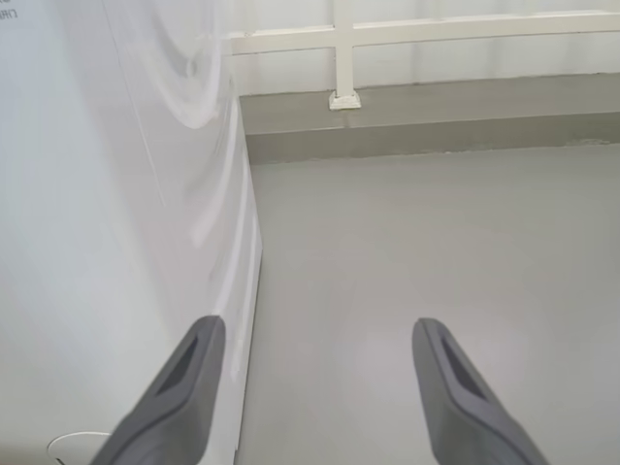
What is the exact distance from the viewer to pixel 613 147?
106.6cm

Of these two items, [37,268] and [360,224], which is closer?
[37,268]

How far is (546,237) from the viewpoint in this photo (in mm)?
812

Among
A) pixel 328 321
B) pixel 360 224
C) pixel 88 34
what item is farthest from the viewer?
pixel 360 224

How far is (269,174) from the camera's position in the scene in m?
1.089

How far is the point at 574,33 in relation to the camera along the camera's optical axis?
3.580ft

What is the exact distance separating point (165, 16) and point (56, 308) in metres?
0.224

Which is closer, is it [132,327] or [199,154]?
[132,327]

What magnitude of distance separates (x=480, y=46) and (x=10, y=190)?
118.3 centimetres

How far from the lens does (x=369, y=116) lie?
3.675 feet

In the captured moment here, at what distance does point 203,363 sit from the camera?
8.7 centimetres

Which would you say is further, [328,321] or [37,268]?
[328,321]

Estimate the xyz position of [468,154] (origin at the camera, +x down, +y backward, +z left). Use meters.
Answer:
(-0.171, -1.087, -0.353)

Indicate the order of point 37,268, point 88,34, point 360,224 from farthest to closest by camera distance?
point 360,224 > point 37,268 > point 88,34

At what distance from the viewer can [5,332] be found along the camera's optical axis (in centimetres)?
32.3

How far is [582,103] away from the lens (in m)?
1.089

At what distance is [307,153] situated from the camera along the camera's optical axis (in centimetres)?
110.9

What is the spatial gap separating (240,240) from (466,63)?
2.892ft

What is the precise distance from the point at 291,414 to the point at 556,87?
3.421 ft

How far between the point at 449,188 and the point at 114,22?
0.799 meters

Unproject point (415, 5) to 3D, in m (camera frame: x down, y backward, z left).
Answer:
(-0.495, -1.106, -0.233)

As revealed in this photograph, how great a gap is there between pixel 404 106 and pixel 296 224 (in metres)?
0.443

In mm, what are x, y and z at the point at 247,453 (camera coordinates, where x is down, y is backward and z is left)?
(251, -513, 70)
